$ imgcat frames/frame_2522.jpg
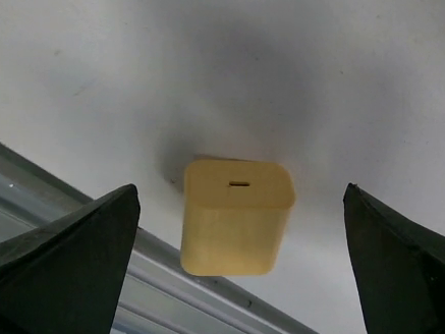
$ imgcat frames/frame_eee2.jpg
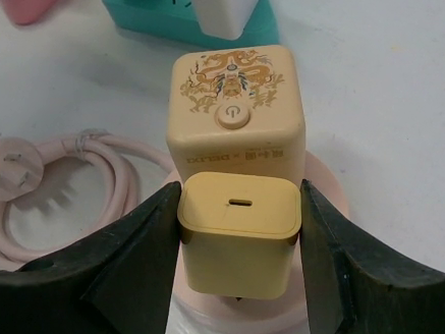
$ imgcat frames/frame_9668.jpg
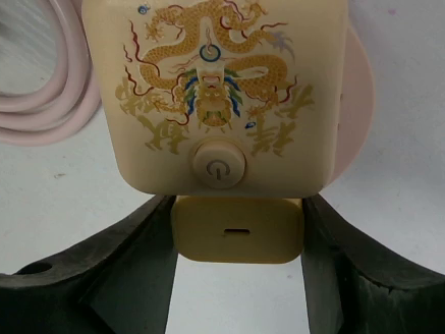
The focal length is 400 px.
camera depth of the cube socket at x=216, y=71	9 cm
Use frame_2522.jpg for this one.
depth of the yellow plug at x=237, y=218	15 cm
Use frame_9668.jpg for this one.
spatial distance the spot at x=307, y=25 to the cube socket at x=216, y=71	2 cm
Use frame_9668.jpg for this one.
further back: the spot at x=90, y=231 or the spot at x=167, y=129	the spot at x=90, y=231
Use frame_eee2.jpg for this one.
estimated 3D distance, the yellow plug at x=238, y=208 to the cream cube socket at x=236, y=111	4 cm
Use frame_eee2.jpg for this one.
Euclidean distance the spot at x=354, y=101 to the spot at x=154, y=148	14 cm
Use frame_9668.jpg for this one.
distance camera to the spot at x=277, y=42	8 cm
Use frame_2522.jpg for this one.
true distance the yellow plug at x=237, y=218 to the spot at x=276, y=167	3 cm
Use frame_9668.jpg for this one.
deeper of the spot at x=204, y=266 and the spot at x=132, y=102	the spot at x=204, y=266
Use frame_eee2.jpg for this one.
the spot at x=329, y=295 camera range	8 cm
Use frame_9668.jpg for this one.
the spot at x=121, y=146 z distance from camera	10 cm
